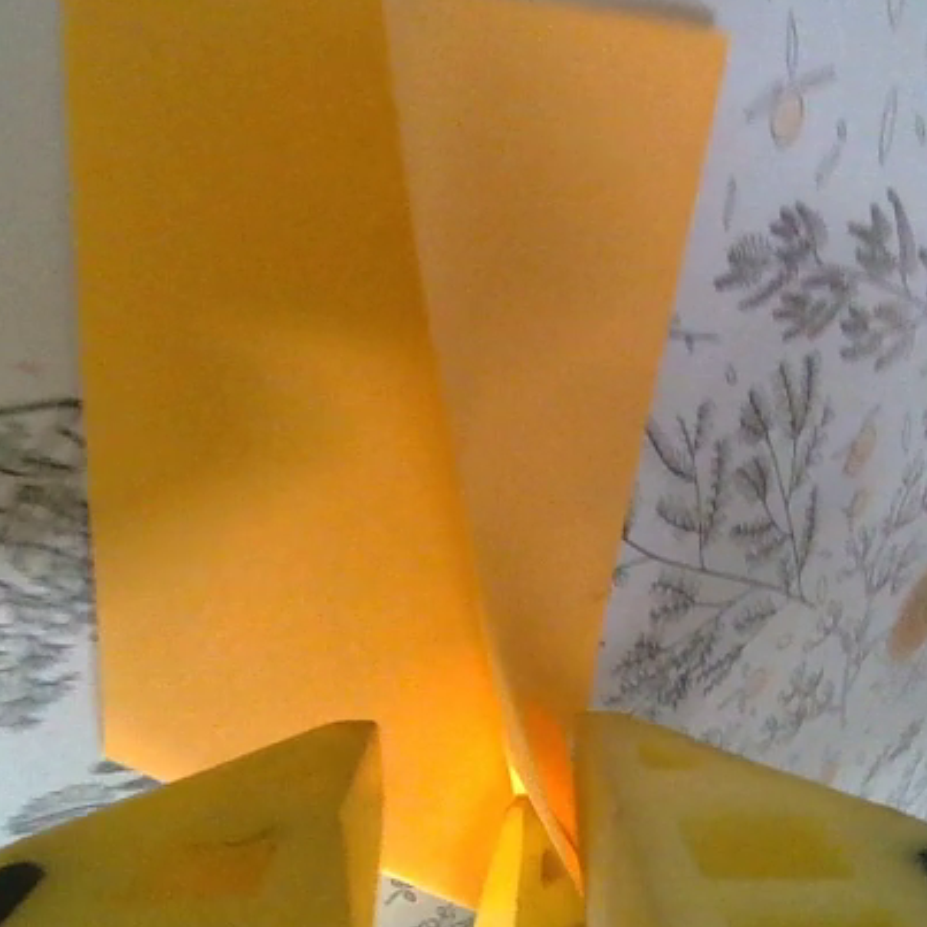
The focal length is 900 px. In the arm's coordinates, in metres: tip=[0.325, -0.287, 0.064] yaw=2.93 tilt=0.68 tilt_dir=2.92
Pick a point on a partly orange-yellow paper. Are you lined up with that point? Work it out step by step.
Partly orange-yellow paper: at (380, 210)
Where the gripper would land if lowered vertically: (278, 573)
Error right in the image: about 0.019 m
Error up in the image: about 0.047 m
Image right, in the arm's axes = (cos(yaw), sin(yaw)) = (cos(2.93), sin(2.93)) = (-0.978, 0.210)
Image up, in the arm's axes = (-sin(yaw), cos(yaw)) = (-0.210, -0.978)
Move = error right * image right + error up * image up = 0.019 * (-0.978, 0.210) + 0.047 * (-0.210, -0.978) = (-0.028, -0.042) m
New position = tip + move = (0.325, -0.287) + (-0.028, -0.042) = (0.297, -0.329) m
Distance to move = sqrt((-0.028)^2 + (-0.042)^2) = 0.050 m
Lined up (within 0.02 m)? 0.050 >= 0.02, so no
